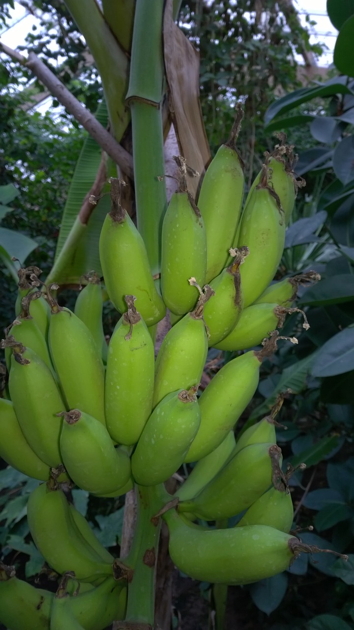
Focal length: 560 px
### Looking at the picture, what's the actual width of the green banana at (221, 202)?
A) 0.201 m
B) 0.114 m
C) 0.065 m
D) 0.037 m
D

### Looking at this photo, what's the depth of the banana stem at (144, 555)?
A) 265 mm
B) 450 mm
B

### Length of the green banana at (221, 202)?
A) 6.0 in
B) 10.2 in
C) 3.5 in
A

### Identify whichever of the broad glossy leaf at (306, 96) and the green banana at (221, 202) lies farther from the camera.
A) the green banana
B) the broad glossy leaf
B

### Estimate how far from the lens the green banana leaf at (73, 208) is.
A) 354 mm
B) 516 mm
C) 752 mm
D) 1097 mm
C

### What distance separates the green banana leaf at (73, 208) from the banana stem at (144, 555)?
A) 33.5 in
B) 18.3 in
B

